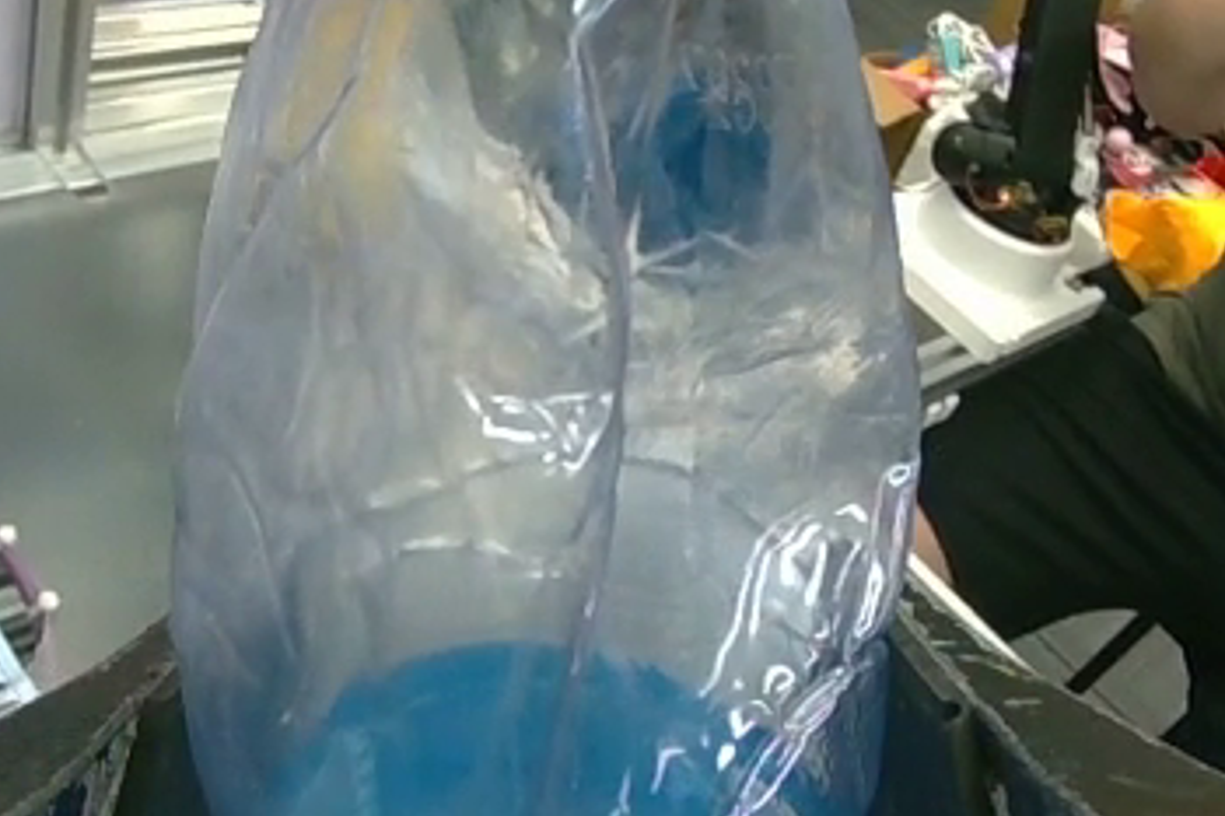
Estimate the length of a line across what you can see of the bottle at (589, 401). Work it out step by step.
Actual span: about 5.0 cm
Opposite edges: (184, 388), (918, 412)
Span in pixels = sqrt((918 - 184)^2 + (412 - 388)^2) = 734 px
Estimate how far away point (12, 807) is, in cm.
7.6
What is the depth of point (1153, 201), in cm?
209.7
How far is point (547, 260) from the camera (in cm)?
8.2
